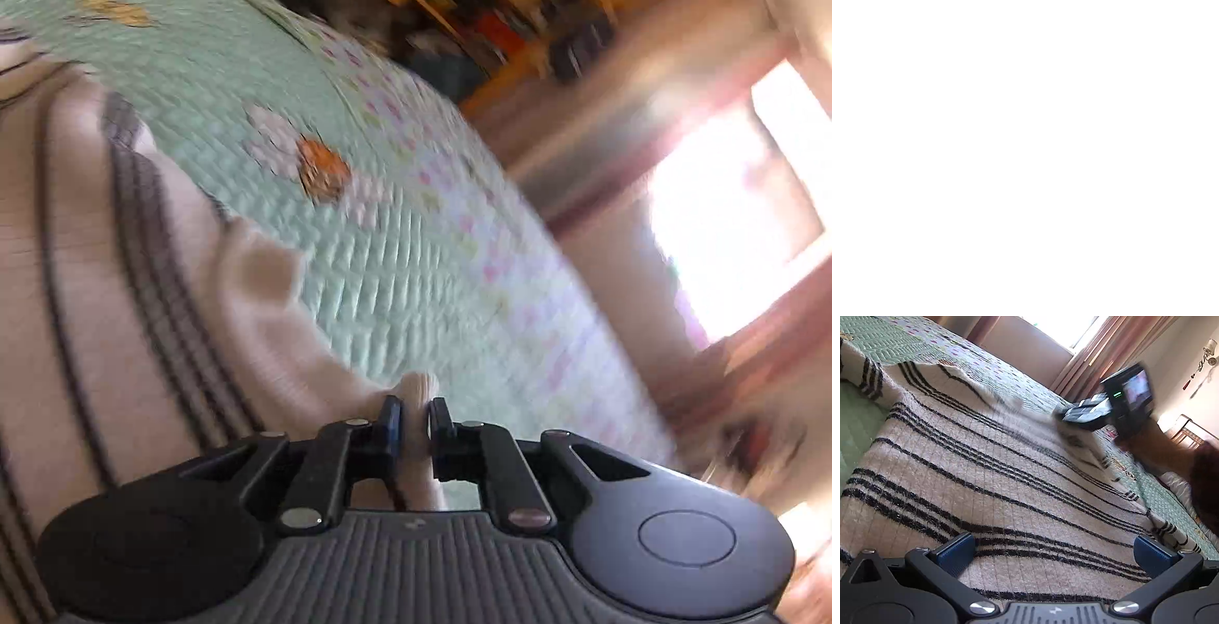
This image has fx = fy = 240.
Along the viewing direction, how far away is point (1189, 408)? ~71.7 inches
point (1015, 525) vs point (852, 490), which is further away point (1015, 525)
Need depth of the striped sweater at pixel (973, 482) from the camera. ~7.4 inches
Is point (998, 353) at a shallower depth than point (896, 478)? no
How far off is point (1052, 325) from whoever took this picture? ~92.1 inches
Compute the norm of the vector from the striped sweater at pixel (973, 482) to point (1015, 525). ~1.8 inches
depth of point (1199, 346) ~74.0 inches
